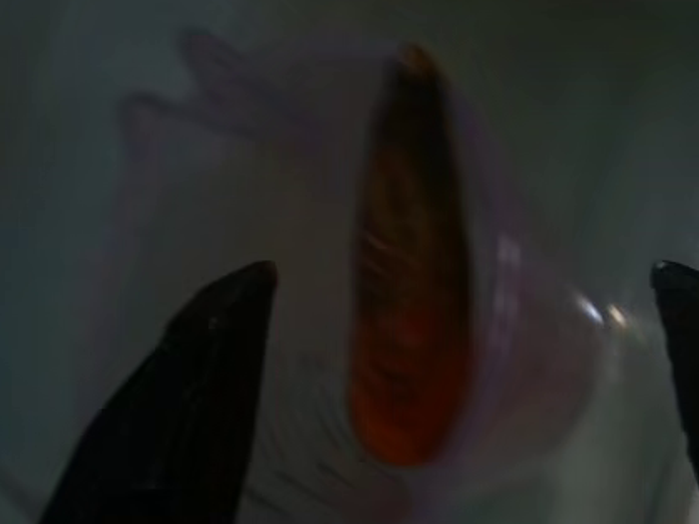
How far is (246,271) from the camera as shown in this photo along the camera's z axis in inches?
4.26

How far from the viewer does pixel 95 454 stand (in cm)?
7.5

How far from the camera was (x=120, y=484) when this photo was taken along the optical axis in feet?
0.233

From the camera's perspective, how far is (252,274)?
10.6 cm

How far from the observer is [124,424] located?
7.8 centimetres

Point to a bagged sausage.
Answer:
(407, 274)
